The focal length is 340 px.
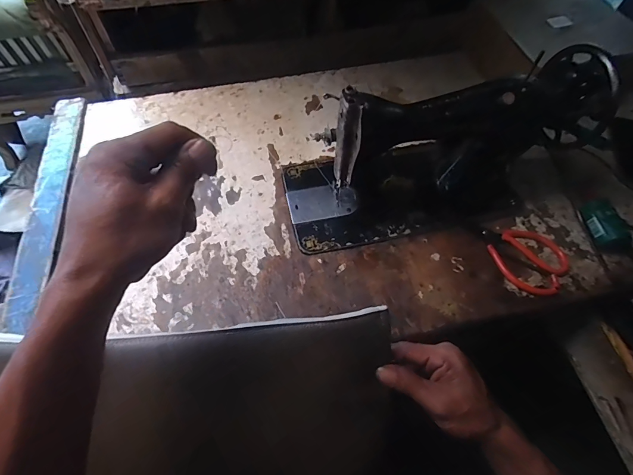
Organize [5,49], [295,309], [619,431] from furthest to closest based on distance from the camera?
[5,49], [619,431], [295,309]

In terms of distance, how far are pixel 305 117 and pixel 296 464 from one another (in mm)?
557

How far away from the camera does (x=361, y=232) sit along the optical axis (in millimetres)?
525

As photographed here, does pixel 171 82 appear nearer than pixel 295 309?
No

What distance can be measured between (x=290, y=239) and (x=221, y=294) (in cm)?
12.9

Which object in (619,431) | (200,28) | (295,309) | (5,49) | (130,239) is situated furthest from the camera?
(5,49)

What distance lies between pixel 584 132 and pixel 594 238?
16.5 cm

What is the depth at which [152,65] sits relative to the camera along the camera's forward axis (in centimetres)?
70.0

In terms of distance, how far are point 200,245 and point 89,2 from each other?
0.48 metres

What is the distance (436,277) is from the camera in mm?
486

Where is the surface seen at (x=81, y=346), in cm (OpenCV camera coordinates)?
(-15.0, 6.9, 21.5)

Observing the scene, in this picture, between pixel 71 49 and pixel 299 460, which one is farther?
pixel 71 49

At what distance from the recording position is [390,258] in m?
0.50

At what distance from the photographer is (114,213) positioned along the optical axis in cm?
20.2

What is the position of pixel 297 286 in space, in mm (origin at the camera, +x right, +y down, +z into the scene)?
(-27, 69, 476)

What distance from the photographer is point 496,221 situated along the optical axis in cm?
53.5

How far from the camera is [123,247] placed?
8.07 inches

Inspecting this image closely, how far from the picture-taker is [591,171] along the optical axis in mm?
545

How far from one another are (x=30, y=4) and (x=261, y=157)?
1071mm

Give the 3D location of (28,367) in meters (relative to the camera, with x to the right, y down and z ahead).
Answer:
(-0.159, 0.072, 0.186)

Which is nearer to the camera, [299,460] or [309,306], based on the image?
[299,460]

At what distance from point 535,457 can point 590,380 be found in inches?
12.93

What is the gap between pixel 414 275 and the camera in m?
0.49
